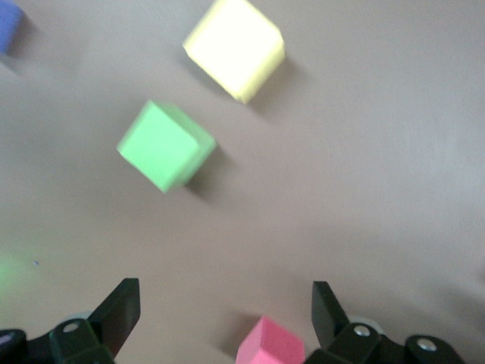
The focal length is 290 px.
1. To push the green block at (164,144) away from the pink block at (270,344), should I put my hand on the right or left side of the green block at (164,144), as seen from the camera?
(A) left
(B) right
B
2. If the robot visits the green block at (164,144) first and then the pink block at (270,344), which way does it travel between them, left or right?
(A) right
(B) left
A
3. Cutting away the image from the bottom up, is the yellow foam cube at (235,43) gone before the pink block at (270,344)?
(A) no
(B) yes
A
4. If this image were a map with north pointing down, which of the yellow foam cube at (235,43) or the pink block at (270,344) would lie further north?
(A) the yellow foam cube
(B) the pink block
B
